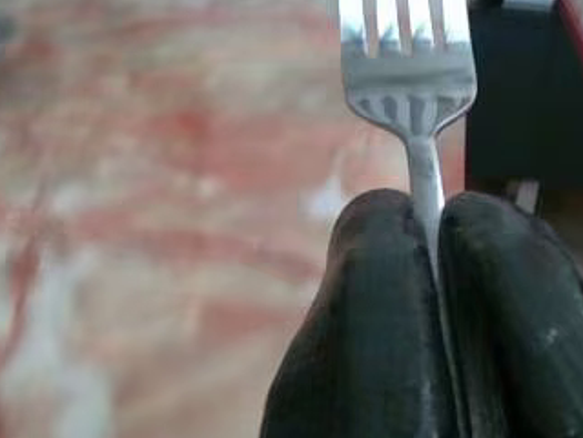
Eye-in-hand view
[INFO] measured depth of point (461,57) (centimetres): 12.5
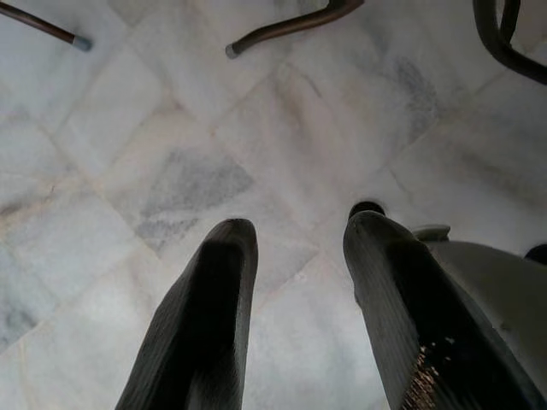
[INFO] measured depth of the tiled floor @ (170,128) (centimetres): 70.5
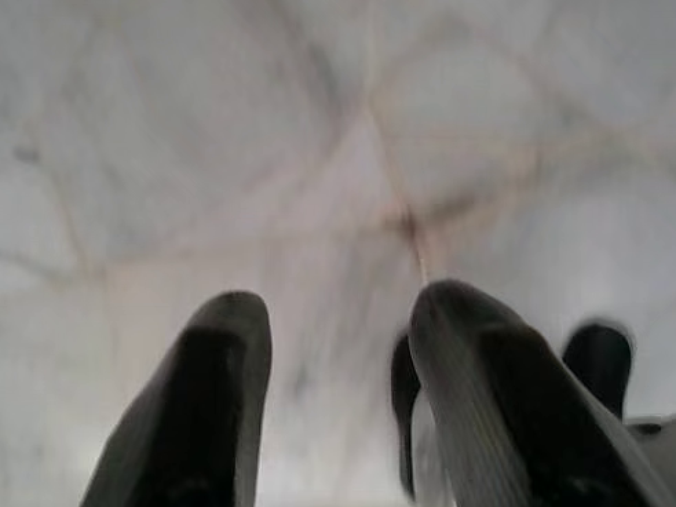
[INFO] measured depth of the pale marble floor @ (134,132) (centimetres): 66.2
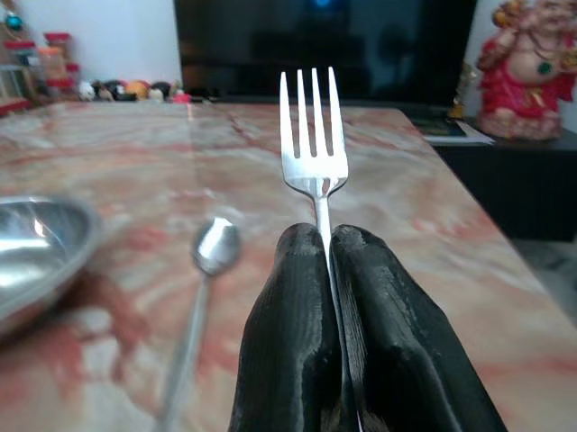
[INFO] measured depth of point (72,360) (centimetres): 21.9
